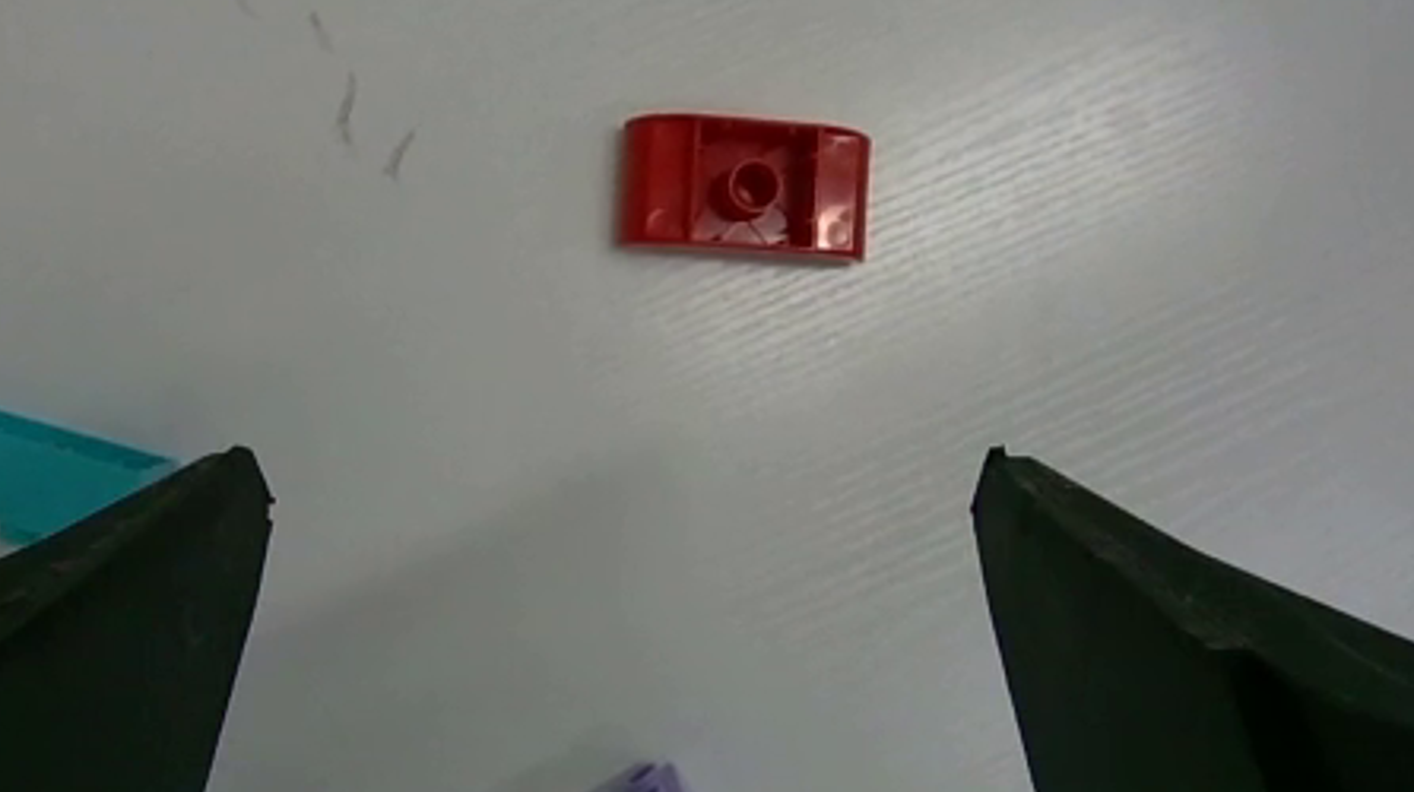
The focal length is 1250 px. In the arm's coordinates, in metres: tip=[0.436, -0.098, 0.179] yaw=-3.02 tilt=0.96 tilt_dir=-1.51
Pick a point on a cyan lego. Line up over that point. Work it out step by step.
Cyan lego: pixel (20, 473)
Going straight down, the gripper lands at: (588, 464)
Gap right in the picture: about -0.126 m
Gap up in the picture: about 0.000 m
Picture right, in the arm's axes = (cos(yaw), sin(yaw)) = (cos(-3.02), sin(-3.02)) = (-0.993, -0.121)
Picture up, in the arm's axes = (-sin(yaw), cos(yaw)) = (0.121, -0.993)
Move = gap right * picture right + gap up * picture up = -0.126 * (-0.993, -0.121) + 0.000 * (0.121, -0.993) = (0.125, 0.015) m
Goal = tip + move = (0.436, -0.098) + (0.125, 0.015) = (0.561, -0.083) m
Distance to move = sqrt(0.125^2 + 0.015^2) = 0.126 m
Lined up before the move (within 0.02 m)? 0.126 >= 0.02, so no
